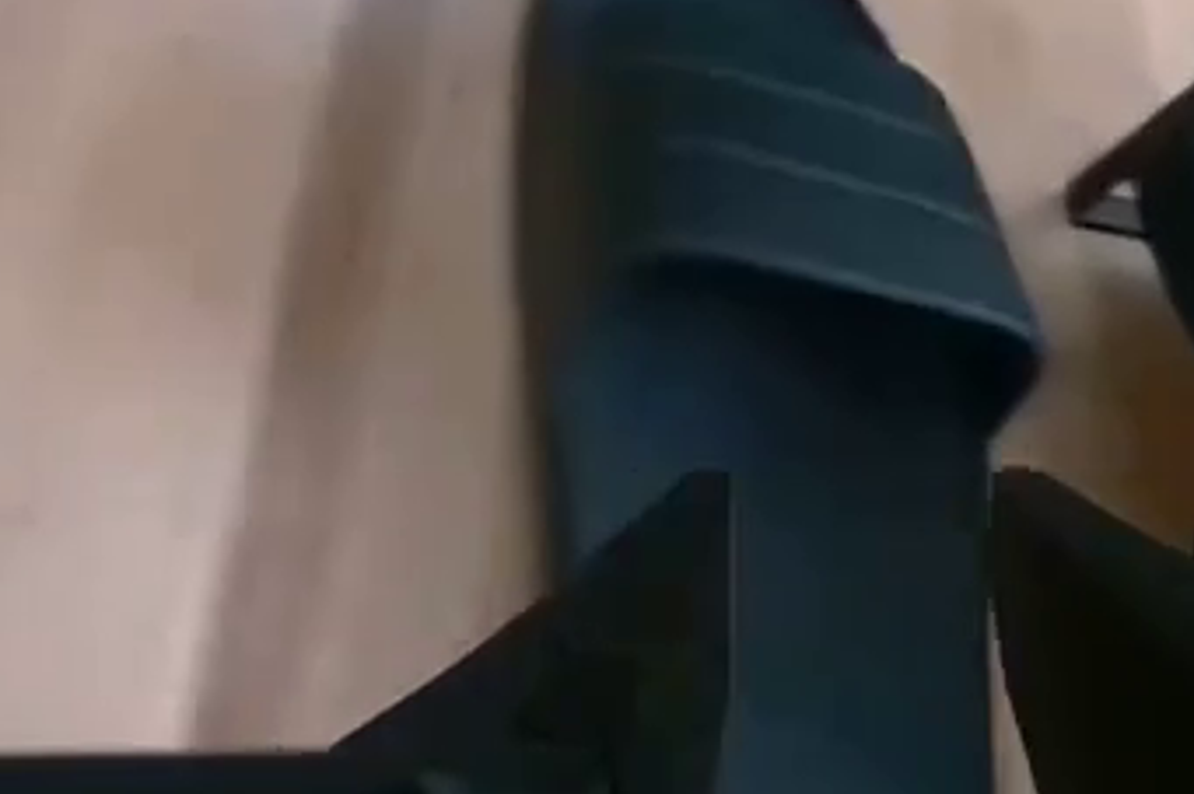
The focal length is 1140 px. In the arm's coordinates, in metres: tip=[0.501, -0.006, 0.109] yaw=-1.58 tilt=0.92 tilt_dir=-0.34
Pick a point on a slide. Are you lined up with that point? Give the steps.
Slide: pixel (751, 215)
Where the gripper would land, going straight down: (581, 702)
Error right in the picture ~ 0.006 m
Error up in the picture ~ 0.067 m
Picture right, in the arm's axes = (cos(yaw), sin(yaw)) = (cos(-1.58), sin(-1.58)) = (-0.009, -1.000)
Picture up, in the arm's axes = (-sin(yaw), cos(yaw)) = (1.000, -0.009)
Move = error right * picture right + error up * picture up = 0.006 * (-0.009, -1.000) + 0.067 * (1.000, -0.009) = (0.067, -0.007) m
Goal = tip + move = (0.501, -0.006) + (0.067, -0.007) = (0.568, -0.013) m
Length of the move = sqrt(0.067**2 + (-0.007)**2) = 0.067 m
Lined up (within 0.02 m)? 0.067 >= 0.02, so no
